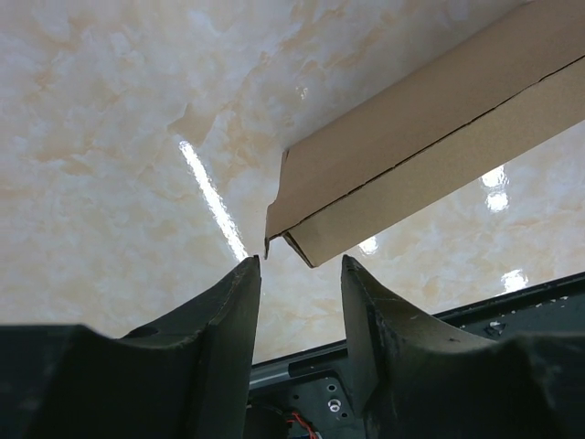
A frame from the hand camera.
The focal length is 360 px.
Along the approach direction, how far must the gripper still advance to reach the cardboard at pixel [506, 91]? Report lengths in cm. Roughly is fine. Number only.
6
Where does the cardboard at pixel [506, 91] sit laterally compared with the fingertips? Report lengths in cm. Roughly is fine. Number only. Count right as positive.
9
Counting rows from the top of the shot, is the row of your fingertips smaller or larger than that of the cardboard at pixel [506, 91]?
larger
